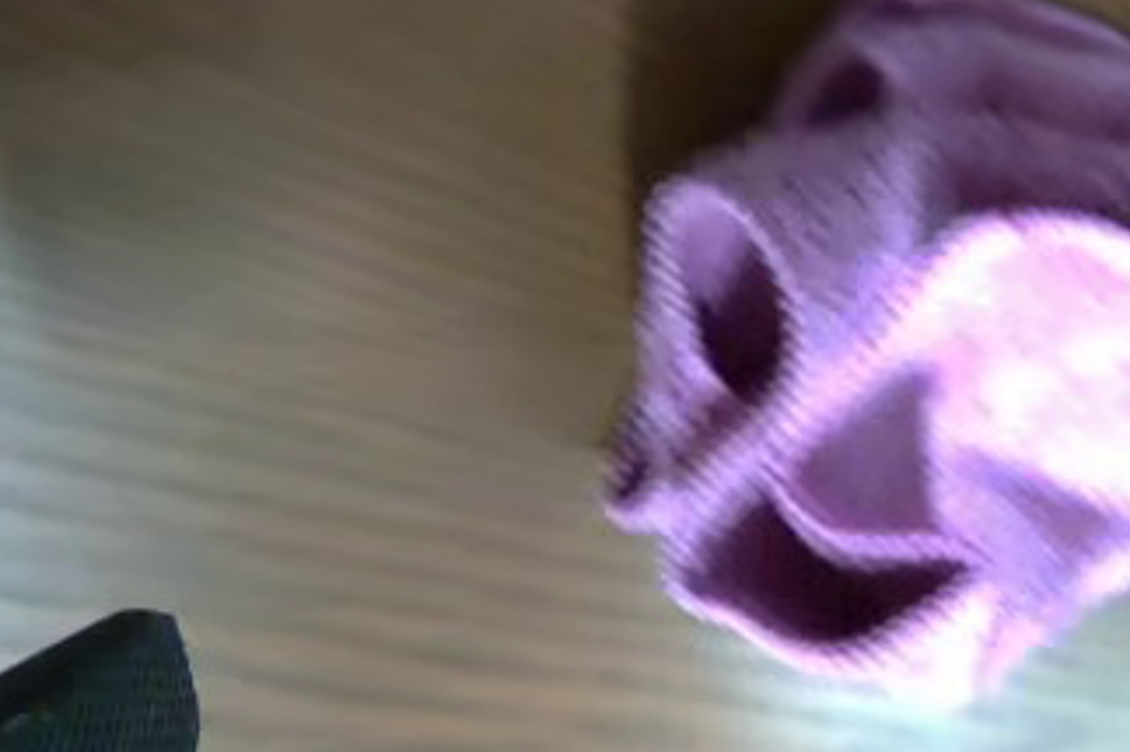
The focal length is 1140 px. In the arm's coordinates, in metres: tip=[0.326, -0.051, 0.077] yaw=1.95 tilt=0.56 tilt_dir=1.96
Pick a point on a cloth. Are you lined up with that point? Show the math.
Cloth: pixel (925, 512)
Where the gripper would land: (365, 272)
Offset right in the picture ~ 0.073 m
Offset up in the picture ~ -0.043 m
Picture right, in the arm's axes = (cos(yaw), sin(yaw)) = (cos(1.95), sin(1.95)) = (-0.370, 0.929)
Picture up, in the arm's axes = (-sin(yaw), cos(yaw)) = (-0.929, -0.370)
Move = offset right * picture right + offset up * picture up = 0.073 * (-0.370, 0.929) + (-0.043) * (-0.929, -0.370) = (0.013, 0.084) m
Goal = tip + move = (0.326, -0.051) + (0.013, 0.084) = (0.339, 0.033) m
Distance to move = sqrt(0.013**2 + 0.084**2) = 0.085 m
Lined up (within 0.02 m)? 0.085 >= 0.02, so no
